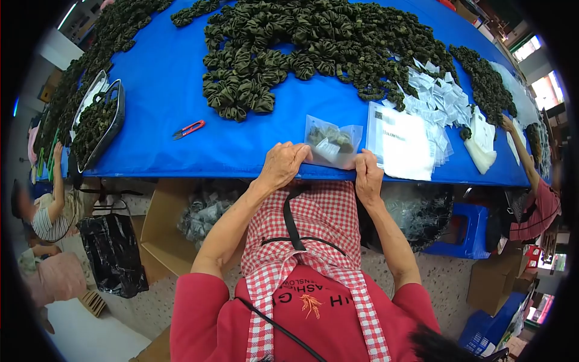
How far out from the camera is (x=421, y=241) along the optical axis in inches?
25.83

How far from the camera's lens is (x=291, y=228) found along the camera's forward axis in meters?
0.49

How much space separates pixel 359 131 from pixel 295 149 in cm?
14.9

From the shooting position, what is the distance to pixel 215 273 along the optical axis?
0.32 m

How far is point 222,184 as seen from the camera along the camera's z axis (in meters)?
0.95

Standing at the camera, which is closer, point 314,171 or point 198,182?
point 314,171

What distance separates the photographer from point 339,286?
25.2 cm

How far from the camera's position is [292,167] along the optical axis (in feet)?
1.17

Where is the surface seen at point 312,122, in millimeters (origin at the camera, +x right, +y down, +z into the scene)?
(44, -133, 376)

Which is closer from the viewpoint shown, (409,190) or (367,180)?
(367,180)

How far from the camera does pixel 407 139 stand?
0.41 metres

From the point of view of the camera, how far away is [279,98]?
0.44 metres

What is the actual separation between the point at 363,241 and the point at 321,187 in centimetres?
37.6

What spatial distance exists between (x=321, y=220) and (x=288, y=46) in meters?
0.58

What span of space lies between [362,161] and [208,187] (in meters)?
0.86

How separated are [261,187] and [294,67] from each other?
0.33 meters

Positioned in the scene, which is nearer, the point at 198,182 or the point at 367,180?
the point at 367,180

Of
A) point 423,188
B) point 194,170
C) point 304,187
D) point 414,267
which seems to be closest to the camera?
point 414,267

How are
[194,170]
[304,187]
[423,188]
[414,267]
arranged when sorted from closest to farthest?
[414,267] < [194,170] < [304,187] < [423,188]

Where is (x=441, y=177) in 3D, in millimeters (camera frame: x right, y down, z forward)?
(450, -24, 426)

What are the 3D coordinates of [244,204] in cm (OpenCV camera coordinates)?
(-9.4, 3.8, 35.9)

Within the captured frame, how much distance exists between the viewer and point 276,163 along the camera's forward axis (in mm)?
355

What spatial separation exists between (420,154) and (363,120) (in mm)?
189
